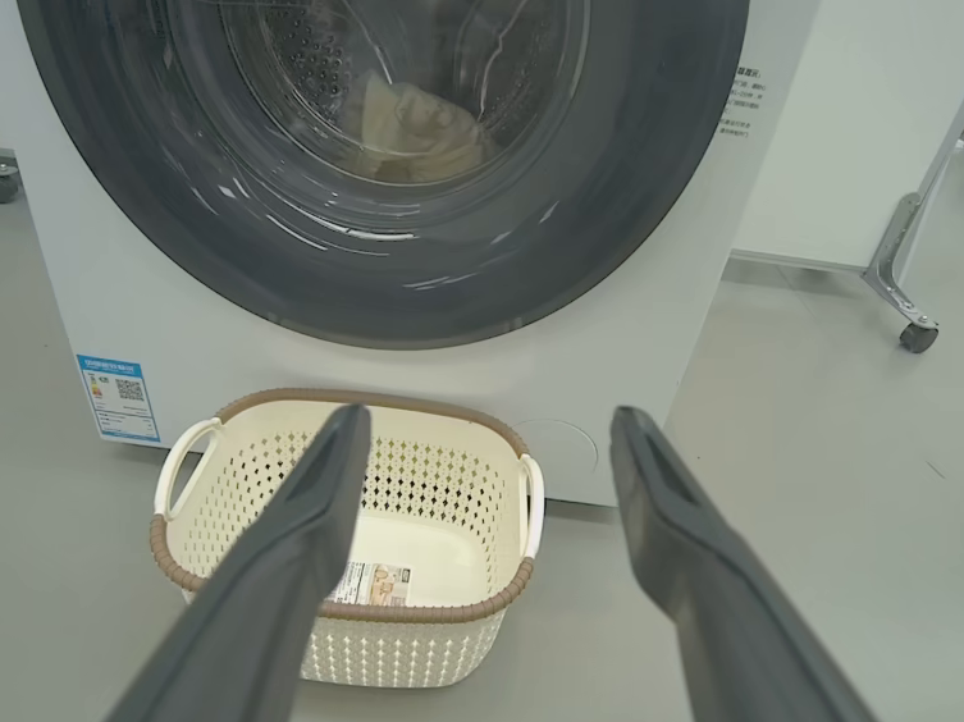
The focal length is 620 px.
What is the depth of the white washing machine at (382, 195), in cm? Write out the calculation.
Physical span ≈ 57.2 cm
Edges: (27, 195), (749, 195)
Span in pixels = 749 - 27 = 722 px
Distance = focal length · physical span / span in pixels = 620 · 57.2 / 722 = 49.1 cm
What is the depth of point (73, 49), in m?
0.406
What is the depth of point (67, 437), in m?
0.694
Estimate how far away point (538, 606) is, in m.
0.584
